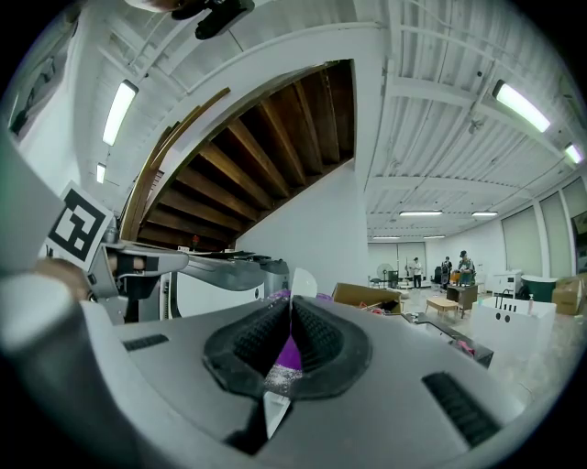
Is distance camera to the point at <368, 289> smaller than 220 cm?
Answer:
Yep
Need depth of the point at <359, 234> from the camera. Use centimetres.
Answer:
Roughly 161.9 cm
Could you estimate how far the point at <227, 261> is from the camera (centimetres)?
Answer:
Roughly 62.4 cm
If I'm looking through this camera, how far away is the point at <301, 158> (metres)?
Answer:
Roughly 1.484 m
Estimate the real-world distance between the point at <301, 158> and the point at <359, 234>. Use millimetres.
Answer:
Roughly 1140 mm
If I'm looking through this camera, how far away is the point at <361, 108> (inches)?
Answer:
Roughly 35.2 in
